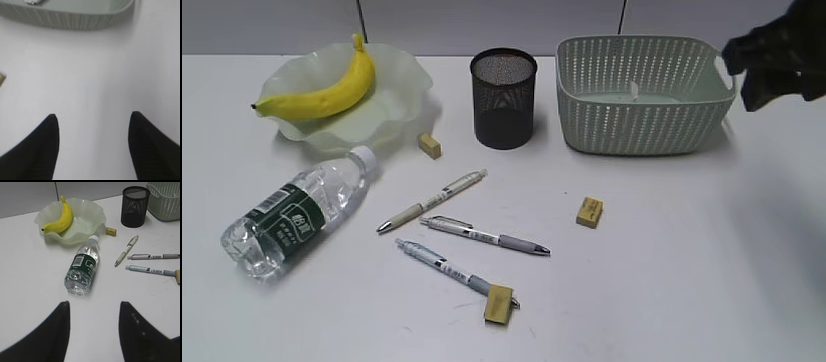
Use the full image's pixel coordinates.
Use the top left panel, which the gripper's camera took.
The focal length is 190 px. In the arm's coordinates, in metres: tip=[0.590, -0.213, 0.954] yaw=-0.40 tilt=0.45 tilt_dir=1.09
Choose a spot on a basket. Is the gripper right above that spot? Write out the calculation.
Basket: pixel (67, 18)
Spot straight below the gripper: (87, 107)
Offset right in the image ≈ -0.024 m
Offset up in the image ≈ 0.106 m
Image right, in the arm's axes = (cos(yaw), sin(yaw)) = (cos(-0.40), sin(-0.40)) = (0.921, -0.389)
Image up, in the arm's axes = (-sin(yaw), cos(yaw)) = (0.389, 0.921)
Move = offset right × image right + offset up × image up = -0.024 × (0.921, -0.389) + 0.106 × (0.389, 0.921) = (0.019, 0.107) m
New position = tip + move = (0.590, -0.213) + (0.019, 0.107) = (0.609, -0.106) m
Distance to move = √(0.019² + 0.107²) = 0.109 m
Lined up (within 0.02 m)? 0.109 ≥ 0.02, so no
